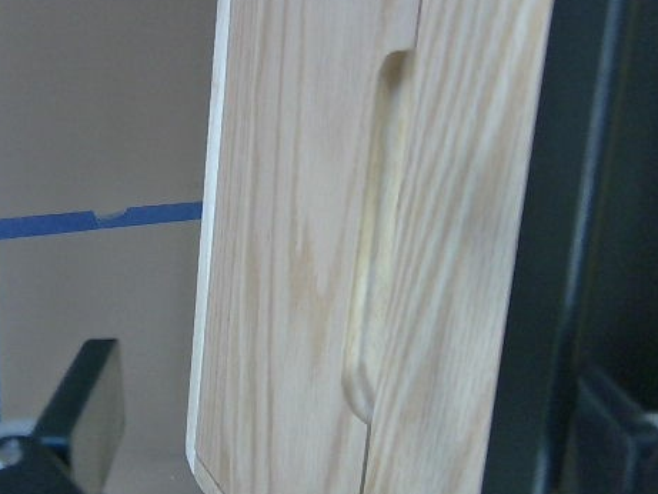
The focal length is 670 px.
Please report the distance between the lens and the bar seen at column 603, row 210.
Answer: 12.0 cm
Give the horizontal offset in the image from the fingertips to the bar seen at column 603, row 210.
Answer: 4.9 cm to the right
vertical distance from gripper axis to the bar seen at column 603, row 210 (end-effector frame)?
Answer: 4.3 cm up
